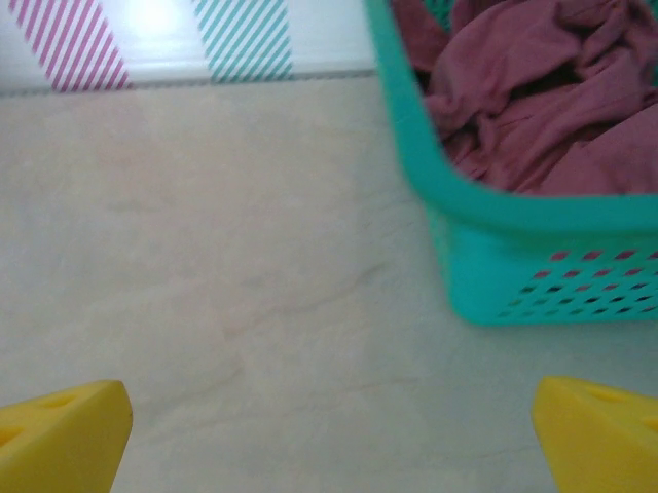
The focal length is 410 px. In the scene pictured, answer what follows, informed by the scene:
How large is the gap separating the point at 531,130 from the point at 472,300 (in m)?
0.14

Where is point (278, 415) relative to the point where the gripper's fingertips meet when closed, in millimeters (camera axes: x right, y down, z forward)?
(-21, 37, 81)

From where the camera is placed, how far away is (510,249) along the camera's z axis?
12.9 cm

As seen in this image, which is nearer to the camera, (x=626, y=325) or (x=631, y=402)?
(x=631, y=402)

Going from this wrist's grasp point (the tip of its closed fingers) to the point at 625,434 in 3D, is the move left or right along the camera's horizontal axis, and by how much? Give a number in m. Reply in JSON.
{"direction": "right", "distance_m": 0.048}

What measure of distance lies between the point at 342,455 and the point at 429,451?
0.04 m

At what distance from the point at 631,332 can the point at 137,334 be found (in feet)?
0.80

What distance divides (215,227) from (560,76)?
0.26 metres

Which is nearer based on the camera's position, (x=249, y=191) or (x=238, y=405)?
(x=238, y=405)

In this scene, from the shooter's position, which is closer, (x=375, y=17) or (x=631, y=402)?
(x=631, y=402)

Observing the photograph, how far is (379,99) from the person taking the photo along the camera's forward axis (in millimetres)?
364

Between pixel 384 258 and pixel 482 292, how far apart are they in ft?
0.25

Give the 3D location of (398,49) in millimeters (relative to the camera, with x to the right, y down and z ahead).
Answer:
(32, -85, 172)

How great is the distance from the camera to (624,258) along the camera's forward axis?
131mm

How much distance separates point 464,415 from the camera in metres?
0.17

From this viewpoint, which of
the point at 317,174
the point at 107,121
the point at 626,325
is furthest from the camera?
the point at 107,121

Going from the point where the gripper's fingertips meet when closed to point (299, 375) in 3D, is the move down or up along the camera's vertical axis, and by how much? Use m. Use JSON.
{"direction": "down", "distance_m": 0.024}

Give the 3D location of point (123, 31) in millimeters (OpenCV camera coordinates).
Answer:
(-197, -213, 393)

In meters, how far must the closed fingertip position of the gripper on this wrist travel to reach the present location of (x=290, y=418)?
0.09

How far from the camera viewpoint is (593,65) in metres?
0.28

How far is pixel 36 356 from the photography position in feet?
0.66

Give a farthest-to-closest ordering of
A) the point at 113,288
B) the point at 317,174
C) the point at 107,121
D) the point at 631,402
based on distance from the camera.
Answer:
the point at 107,121
the point at 317,174
the point at 113,288
the point at 631,402

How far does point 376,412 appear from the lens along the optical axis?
0.17 metres

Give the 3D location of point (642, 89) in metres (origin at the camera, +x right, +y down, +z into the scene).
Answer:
(0.209, -0.104, 0.263)

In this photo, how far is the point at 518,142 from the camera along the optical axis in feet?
0.83

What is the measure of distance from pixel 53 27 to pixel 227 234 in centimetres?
32.2

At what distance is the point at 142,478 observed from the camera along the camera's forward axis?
0.16 meters
